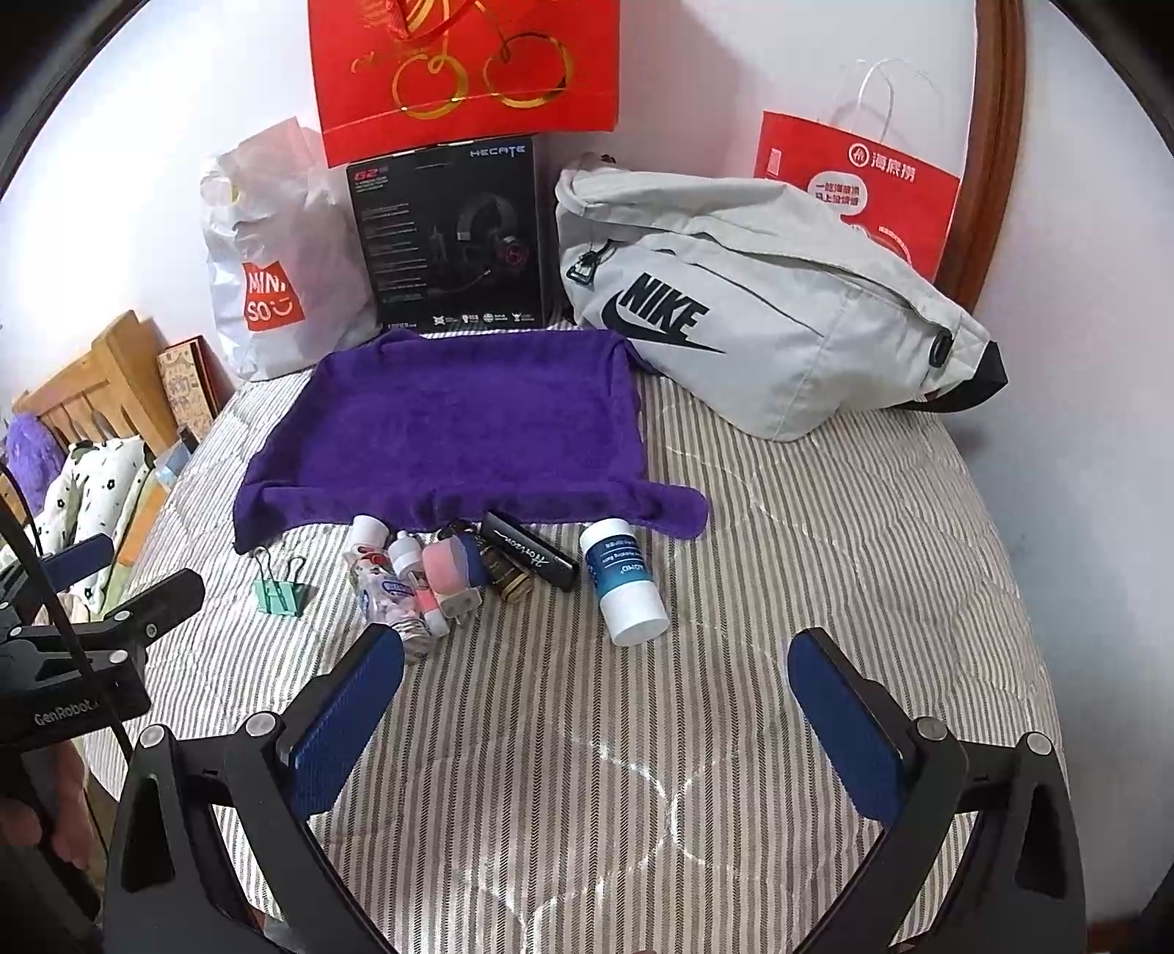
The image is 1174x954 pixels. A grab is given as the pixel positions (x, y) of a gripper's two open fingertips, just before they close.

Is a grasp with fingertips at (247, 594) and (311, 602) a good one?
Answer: Yes

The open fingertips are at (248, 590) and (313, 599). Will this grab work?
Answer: Yes

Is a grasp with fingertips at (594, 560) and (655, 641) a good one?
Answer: No

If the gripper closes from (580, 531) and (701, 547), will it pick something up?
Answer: No

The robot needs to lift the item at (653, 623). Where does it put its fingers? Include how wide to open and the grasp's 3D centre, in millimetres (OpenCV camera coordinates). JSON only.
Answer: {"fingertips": [[578, 600], [659, 578]], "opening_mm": 55, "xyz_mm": [15, 58, 287]}

